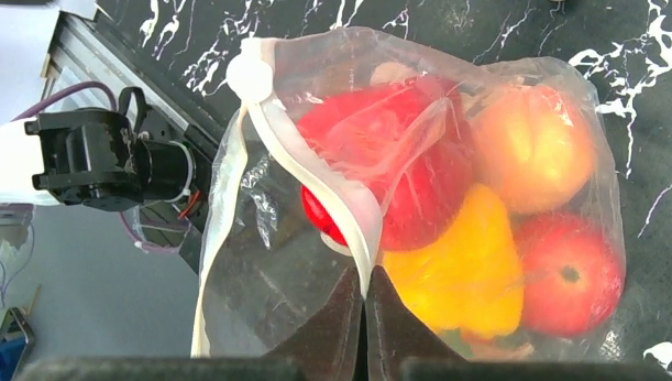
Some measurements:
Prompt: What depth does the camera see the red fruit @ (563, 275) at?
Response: 0.215 metres

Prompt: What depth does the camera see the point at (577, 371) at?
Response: 0.032 metres

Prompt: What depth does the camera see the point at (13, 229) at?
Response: 0.762 metres

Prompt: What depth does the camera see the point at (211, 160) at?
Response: 0.516 metres

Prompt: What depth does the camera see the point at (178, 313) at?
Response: 0.542 metres

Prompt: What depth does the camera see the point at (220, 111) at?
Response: 0.515 metres

